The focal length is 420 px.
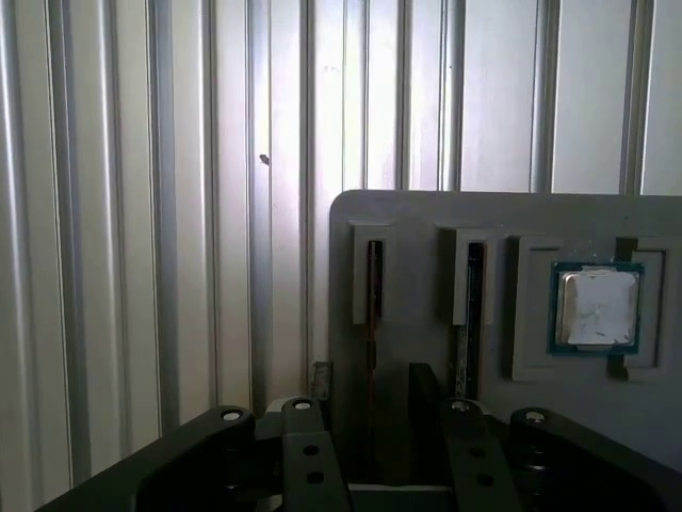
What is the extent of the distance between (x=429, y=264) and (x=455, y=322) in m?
0.028

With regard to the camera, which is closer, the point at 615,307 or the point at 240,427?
the point at 240,427

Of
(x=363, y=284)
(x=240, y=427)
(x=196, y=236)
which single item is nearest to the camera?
(x=240, y=427)

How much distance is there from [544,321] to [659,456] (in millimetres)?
85

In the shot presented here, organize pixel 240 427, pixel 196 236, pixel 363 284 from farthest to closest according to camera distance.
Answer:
pixel 196 236, pixel 363 284, pixel 240 427

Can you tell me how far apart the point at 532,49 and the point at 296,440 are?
0.174 m

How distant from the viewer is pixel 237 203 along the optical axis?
176mm

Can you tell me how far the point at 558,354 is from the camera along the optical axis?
0.577 feet

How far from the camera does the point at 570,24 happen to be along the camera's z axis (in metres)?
0.172

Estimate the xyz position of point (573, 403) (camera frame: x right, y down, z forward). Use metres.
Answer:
(0.099, 0.061, 0.178)

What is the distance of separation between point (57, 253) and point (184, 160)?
0.220 feet

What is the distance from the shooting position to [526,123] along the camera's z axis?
175 mm

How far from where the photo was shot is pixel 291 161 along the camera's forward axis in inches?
6.87

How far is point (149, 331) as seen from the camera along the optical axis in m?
0.179

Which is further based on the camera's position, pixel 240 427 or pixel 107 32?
pixel 107 32

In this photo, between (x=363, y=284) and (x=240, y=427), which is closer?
(x=240, y=427)

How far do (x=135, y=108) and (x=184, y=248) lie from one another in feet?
0.198

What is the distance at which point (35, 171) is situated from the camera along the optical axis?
17.2cm

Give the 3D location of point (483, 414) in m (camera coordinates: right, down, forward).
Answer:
(0.038, 0.041, 0.111)

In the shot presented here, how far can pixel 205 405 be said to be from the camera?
18.2 cm

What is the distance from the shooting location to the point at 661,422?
0.590 feet

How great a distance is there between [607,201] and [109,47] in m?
0.213

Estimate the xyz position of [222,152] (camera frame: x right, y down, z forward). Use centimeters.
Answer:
(-4.9, -4.5, 17.4)
